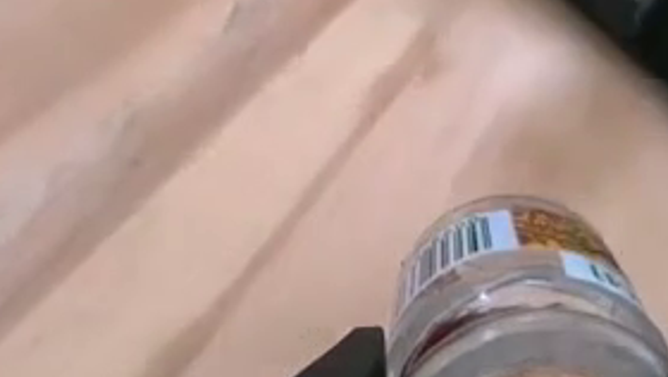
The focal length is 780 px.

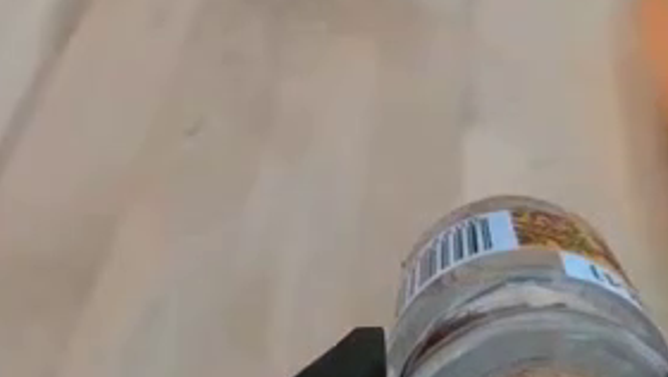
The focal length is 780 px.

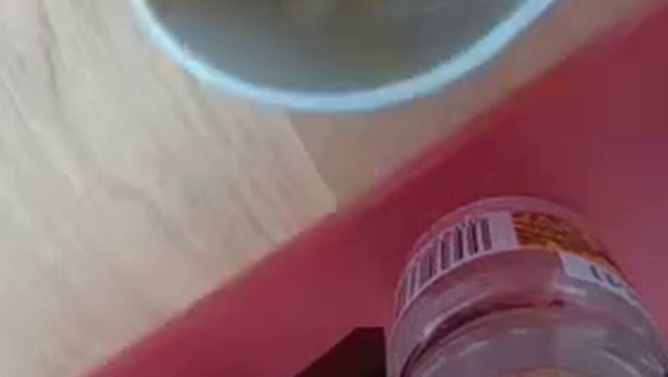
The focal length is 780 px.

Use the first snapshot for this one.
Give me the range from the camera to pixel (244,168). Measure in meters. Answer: 0.311 metres
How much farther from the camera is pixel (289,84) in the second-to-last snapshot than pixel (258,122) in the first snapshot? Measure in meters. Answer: 0.055 metres
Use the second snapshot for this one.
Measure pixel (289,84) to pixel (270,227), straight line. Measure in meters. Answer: 0.087 metres
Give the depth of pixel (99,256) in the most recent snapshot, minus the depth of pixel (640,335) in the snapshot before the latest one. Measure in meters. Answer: 0.080 metres
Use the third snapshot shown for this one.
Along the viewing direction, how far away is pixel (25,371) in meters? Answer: 0.174 metres
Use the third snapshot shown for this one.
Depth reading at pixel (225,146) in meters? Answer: 0.157 metres
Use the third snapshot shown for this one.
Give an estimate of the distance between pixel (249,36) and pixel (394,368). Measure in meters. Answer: 0.078 metres
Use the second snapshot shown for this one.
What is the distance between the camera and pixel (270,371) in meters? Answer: 0.287 metres
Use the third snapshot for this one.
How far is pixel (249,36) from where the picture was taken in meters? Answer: 0.150 metres
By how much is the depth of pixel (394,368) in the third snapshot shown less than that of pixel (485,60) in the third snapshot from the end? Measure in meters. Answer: 0.336 metres
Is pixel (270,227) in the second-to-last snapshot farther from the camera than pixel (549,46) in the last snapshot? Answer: yes
